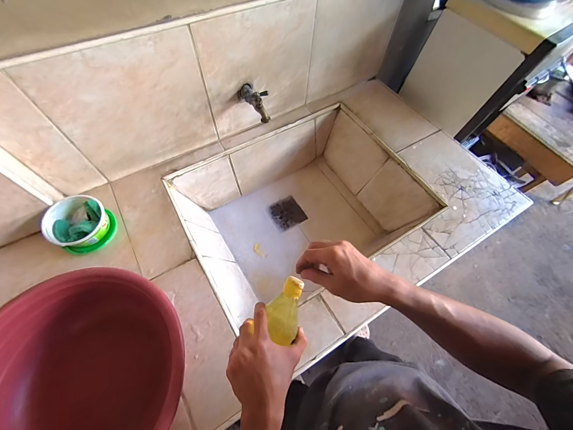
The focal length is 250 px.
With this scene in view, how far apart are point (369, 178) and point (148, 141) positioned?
637 millimetres

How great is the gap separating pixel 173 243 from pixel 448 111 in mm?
957

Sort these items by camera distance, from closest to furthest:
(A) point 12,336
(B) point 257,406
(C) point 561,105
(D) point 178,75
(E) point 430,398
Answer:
(B) point 257,406, (E) point 430,398, (A) point 12,336, (D) point 178,75, (C) point 561,105

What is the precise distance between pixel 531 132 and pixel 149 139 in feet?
5.058

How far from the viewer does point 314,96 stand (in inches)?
32.43

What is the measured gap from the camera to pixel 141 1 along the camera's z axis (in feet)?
1.407

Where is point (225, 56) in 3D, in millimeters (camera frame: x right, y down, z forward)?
(-135, -355, 565)

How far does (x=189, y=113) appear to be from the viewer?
0.621 m

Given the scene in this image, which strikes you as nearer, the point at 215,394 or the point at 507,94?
the point at 215,394

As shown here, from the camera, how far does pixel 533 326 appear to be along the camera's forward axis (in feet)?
4.761

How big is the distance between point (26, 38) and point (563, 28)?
115.1 centimetres

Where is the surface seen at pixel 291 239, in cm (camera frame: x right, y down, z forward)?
(1.5, 7.6, 77.7)

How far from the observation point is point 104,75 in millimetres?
471

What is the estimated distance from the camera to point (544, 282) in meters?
1.588

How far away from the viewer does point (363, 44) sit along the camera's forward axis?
772 millimetres

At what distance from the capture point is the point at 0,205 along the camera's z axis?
1.615 ft

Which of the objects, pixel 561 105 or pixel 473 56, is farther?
pixel 561 105

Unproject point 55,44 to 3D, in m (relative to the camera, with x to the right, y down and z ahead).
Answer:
(-0.374, -0.276, 0.410)

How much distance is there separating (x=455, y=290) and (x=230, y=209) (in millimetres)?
1453

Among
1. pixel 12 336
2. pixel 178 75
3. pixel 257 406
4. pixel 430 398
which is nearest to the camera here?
pixel 257 406

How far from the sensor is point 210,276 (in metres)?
0.549

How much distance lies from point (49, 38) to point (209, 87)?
10.88 inches
